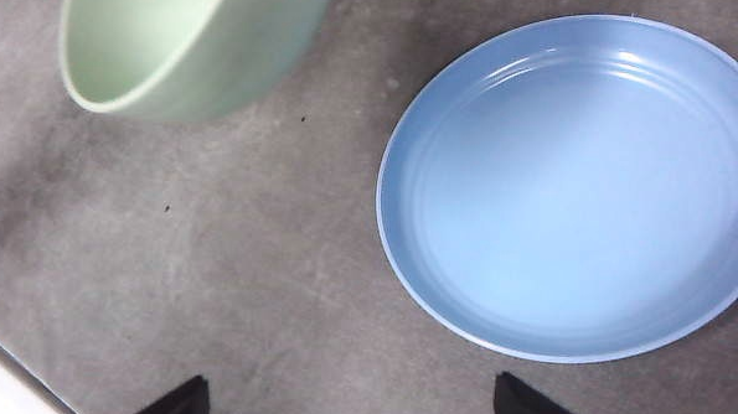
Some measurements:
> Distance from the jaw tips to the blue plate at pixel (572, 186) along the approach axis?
20.1 centimeters
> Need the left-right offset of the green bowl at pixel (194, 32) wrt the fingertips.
left 5.4 centimeters
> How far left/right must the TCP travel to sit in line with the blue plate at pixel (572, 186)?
right 12.3 centimeters
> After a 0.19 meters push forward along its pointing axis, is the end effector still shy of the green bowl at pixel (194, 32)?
no
